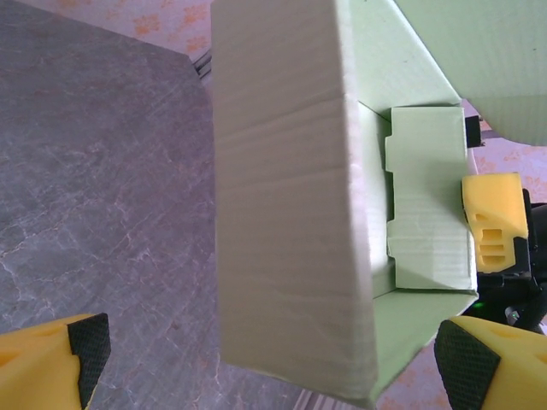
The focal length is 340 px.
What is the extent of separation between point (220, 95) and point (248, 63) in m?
0.012

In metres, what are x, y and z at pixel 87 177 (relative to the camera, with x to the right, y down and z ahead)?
(-0.225, -0.035, 0.414)

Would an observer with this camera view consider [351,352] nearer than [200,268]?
Yes

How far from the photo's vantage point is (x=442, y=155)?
6.96 inches

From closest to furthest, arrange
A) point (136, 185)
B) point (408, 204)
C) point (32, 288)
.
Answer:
point (408, 204) → point (32, 288) → point (136, 185)

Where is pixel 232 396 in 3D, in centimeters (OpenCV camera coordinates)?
(-5.1, 26.0, 45.4)

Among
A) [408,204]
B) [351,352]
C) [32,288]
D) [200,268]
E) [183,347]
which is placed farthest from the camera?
[200,268]

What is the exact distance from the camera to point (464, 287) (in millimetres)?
167

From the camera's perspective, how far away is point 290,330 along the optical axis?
0.072 meters

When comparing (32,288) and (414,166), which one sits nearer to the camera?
(414,166)

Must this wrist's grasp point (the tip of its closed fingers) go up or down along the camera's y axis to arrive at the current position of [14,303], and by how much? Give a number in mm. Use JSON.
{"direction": "down", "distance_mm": 53}

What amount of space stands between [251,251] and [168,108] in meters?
0.591

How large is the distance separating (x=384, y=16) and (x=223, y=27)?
0.065 m

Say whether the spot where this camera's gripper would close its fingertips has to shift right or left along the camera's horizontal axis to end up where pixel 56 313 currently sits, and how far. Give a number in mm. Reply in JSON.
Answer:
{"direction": "left", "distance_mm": 208}

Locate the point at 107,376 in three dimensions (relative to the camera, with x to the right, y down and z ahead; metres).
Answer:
(-0.164, 0.173, 0.337)

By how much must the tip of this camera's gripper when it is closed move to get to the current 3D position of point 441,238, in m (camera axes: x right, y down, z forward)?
(0.087, -0.018, 0.079)

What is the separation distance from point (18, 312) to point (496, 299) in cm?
42.8

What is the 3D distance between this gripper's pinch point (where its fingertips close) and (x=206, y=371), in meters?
0.398

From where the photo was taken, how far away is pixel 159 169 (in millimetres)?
523

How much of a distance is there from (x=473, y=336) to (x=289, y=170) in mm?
58

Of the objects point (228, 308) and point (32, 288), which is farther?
point (32, 288)

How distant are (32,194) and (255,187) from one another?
0.367 meters

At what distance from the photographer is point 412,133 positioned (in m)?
0.181

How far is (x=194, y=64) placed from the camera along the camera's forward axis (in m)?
0.782

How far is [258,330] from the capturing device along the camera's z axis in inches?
3.04

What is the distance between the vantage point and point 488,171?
0.570 metres

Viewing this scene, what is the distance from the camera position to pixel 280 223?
0.074m
